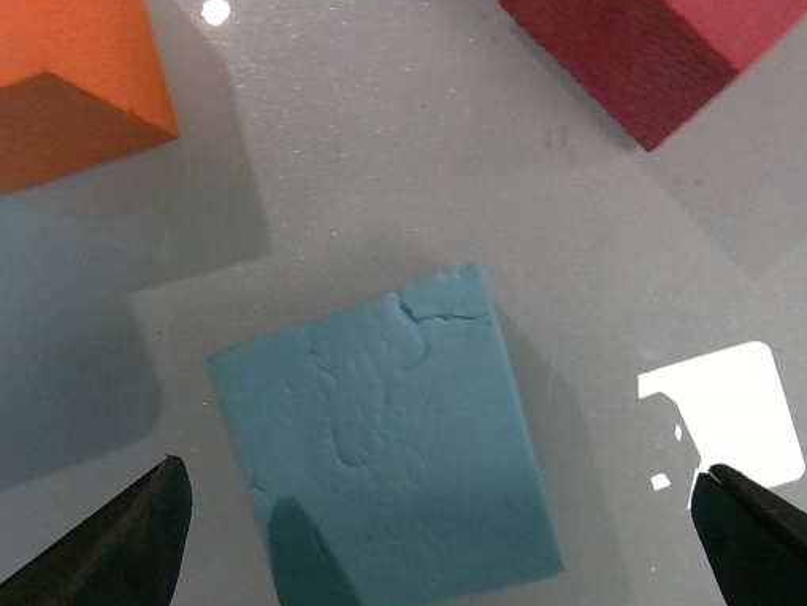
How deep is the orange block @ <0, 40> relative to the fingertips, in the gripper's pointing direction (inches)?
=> About 2.7 in.
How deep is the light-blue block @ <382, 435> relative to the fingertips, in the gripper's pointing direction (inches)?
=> About 0.8 in.
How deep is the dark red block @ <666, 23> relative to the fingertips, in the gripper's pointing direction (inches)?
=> About 2.3 in.
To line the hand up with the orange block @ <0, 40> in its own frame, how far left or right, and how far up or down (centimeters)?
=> The alignment correction needed for the orange block @ <0, 40> in gripper coordinates is 8.8 cm to the left and 6.0 cm up.
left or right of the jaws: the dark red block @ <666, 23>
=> The dark red block @ <666, 23>? right.
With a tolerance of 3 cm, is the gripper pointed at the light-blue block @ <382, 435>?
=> yes
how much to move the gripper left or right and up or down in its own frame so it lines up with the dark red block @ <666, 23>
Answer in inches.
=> It's 1.8 in to the right and 2.5 in up in the gripper's frame.
